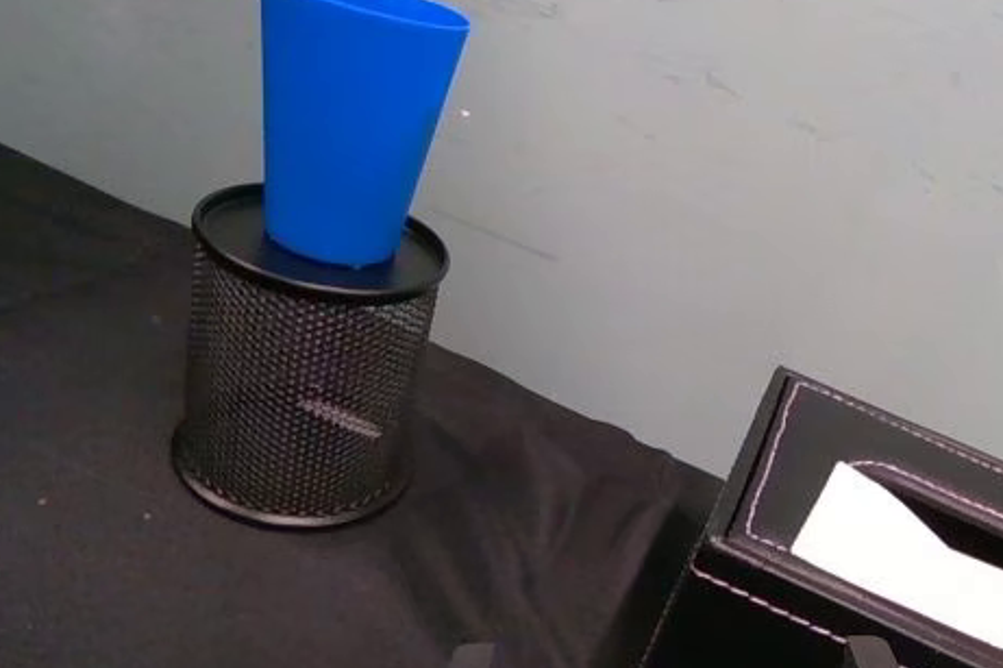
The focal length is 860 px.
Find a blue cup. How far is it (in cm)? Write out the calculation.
Position in the image: (360, 53)
Edges: (265, 94), (428, 147)
Size in the image = √((428 − 265)² + (147 − 94)²) = 171 px
Real size ≈ 5.0 cm
Depth = focal length × real size ÷ size in the image = 860 × 5.0 ÷ 171 = 25.1 cm
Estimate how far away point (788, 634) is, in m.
0.214
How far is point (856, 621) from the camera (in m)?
0.206
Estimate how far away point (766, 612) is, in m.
0.214
